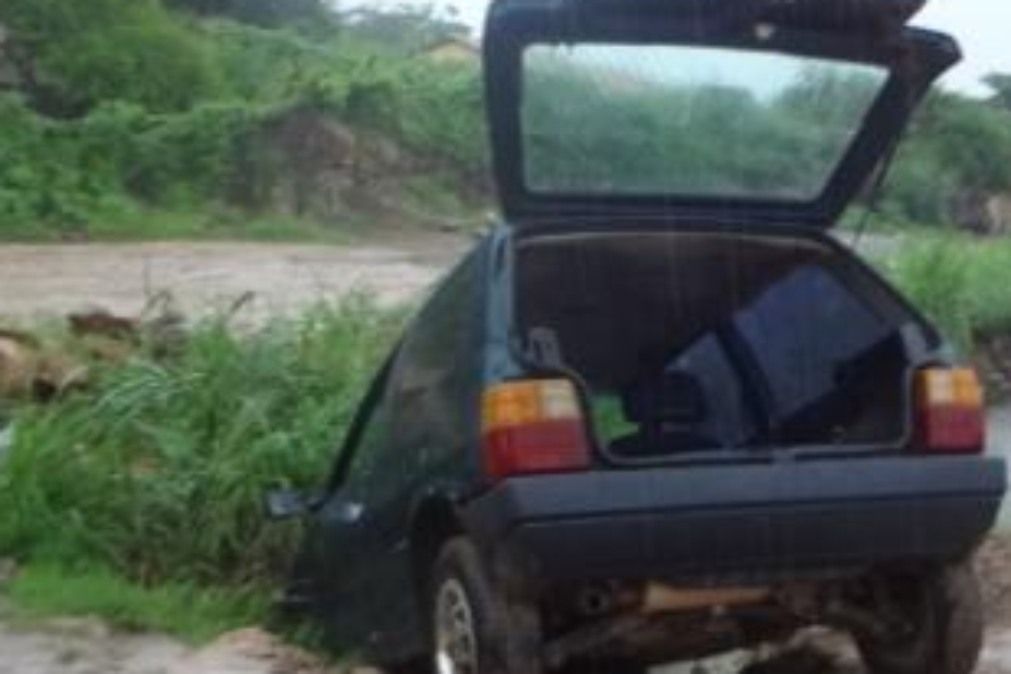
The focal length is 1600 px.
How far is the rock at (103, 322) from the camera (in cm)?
903.9
